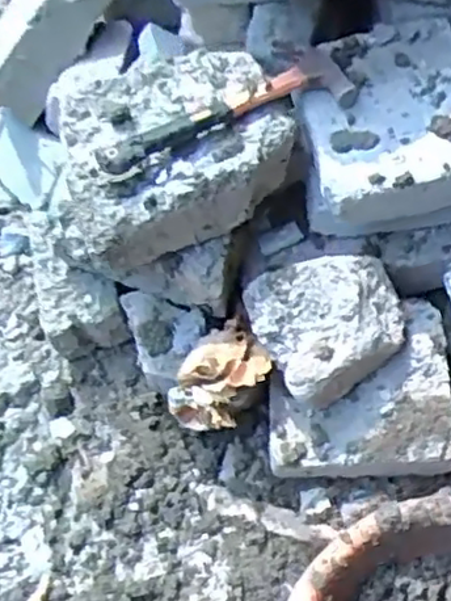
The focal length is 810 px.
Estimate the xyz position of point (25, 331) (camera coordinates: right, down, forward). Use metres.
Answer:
(-0.246, 0.039, 1.053)

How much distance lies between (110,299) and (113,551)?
27.5 cm

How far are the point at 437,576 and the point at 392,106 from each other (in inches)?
18.46

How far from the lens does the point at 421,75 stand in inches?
33.31

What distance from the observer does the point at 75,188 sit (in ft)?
2.715

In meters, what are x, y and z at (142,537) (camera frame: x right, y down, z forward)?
(-0.089, 0.258, 0.894)

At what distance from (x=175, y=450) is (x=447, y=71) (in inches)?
20.13

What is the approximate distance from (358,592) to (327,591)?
57mm

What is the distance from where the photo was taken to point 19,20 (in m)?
1.159

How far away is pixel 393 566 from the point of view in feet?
2.357

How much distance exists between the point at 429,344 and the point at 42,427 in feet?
1.506

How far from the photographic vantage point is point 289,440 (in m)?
0.855

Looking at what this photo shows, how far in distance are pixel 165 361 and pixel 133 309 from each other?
7.2 cm

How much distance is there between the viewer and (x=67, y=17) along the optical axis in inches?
42.09

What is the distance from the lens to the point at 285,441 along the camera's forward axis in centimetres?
85.5

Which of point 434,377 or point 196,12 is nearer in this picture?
point 434,377

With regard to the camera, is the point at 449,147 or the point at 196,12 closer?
the point at 449,147

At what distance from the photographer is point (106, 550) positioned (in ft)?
2.925

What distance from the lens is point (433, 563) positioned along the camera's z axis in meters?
0.728

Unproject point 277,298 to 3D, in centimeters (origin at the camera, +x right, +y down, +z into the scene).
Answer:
(5.4, -0.2, 84.0)
